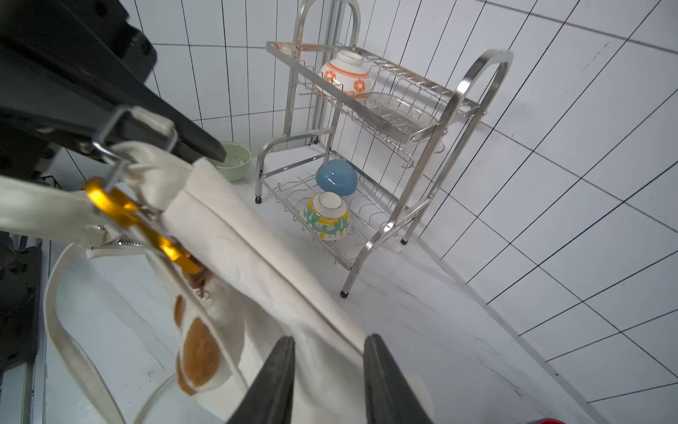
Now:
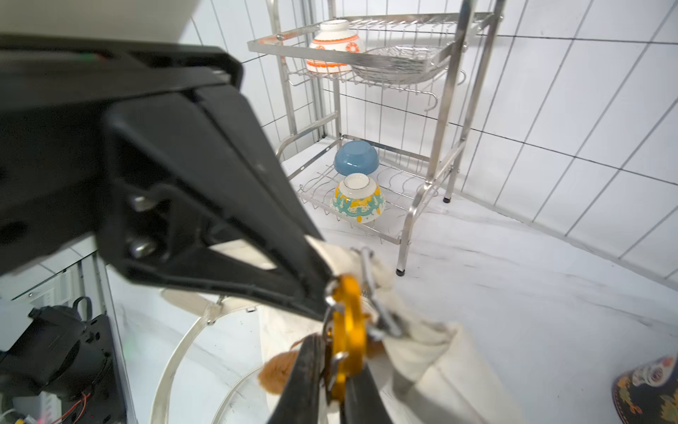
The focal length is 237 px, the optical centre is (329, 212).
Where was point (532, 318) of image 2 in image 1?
[438, 366]
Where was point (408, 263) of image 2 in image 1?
[353, 288]
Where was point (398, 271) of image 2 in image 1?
[342, 293]
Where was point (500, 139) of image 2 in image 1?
[460, 206]
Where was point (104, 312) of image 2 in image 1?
[38, 245]
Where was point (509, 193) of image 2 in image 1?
[455, 254]
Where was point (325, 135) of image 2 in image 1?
[317, 141]
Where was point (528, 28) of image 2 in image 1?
[503, 127]
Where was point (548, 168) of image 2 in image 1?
[489, 244]
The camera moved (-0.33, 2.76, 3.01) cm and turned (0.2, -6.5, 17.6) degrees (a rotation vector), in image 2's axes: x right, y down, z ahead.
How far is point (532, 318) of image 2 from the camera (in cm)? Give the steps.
Same point in image 1: (438, 366)
Lens distortion: small, but non-square pixels can throw off triangulation
Depth: about 36.8 cm
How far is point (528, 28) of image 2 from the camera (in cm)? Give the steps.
Same point in image 1: (503, 127)
Lens distortion: small, but non-square pixels can throw off triangulation
Depth: about 38.2 cm
